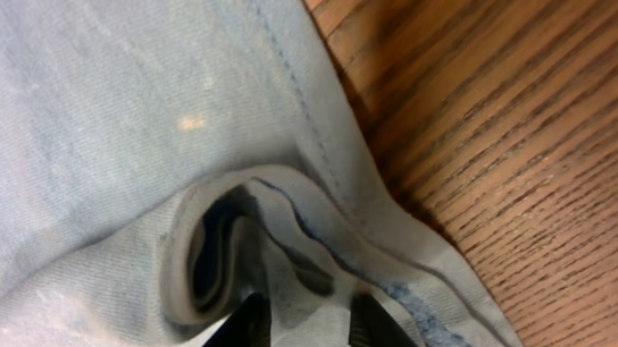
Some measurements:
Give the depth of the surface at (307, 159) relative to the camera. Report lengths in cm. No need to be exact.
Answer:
~9 cm
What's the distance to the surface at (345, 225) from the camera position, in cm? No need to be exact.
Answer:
~9 cm
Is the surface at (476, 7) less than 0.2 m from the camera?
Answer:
Yes
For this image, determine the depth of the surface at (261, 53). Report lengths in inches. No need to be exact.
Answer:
~3 in
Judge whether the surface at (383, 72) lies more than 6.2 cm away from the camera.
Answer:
Yes
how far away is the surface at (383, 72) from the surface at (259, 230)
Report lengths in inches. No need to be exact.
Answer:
~2 in
